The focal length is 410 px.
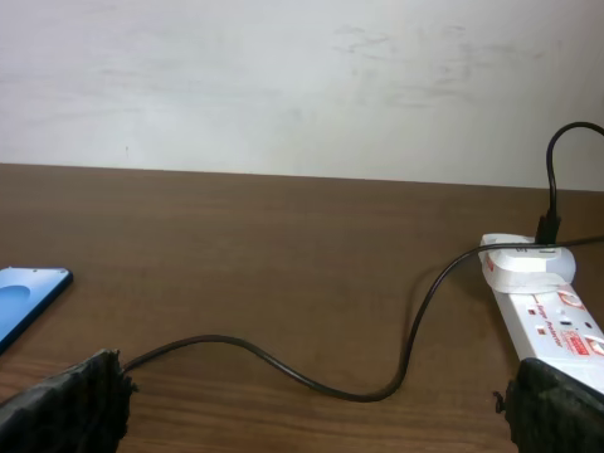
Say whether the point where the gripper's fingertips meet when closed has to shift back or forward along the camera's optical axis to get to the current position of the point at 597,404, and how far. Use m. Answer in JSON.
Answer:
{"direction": "back", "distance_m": 0.029}

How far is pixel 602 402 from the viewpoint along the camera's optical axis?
66 millimetres

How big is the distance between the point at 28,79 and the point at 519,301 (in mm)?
707

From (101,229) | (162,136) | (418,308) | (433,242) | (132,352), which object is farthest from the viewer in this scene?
(162,136)

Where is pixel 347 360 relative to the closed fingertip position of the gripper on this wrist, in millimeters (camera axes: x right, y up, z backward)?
(32, -70, -222)

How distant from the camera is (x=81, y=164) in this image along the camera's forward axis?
67.5 centimetres

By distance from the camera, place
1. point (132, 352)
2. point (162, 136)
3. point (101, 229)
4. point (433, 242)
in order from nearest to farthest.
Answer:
point (132, 352), point (433, 242), point (101, 229), point (162, 136)

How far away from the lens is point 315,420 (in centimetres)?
27.2

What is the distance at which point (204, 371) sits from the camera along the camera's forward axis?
1.017 ft

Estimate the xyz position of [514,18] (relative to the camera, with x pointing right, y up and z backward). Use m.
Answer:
(0.268, 0.263, -0.499)

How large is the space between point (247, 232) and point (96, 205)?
0.221 m

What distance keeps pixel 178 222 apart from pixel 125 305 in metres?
0.158

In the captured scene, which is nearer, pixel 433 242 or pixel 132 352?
pixel 132 352

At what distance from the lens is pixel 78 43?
58.1cm

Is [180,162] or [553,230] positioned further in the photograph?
[180,162]

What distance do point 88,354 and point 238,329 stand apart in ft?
0.382

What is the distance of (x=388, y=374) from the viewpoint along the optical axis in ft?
0.996

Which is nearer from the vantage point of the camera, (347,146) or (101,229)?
(101,229)

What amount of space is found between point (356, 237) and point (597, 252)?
272mm

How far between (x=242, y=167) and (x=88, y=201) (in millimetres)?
219

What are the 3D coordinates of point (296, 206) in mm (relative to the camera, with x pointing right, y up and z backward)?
(-7, 26, -547)

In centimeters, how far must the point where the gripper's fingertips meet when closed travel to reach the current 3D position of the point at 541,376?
4.7

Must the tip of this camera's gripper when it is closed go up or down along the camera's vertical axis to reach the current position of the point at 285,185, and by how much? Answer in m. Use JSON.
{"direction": "up", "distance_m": 0.095}

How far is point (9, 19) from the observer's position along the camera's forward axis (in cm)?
57.6

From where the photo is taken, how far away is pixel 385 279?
405mm

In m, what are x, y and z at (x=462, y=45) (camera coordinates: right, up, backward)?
(0.210, 0.236, -0.521)

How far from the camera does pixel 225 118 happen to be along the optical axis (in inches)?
23.99
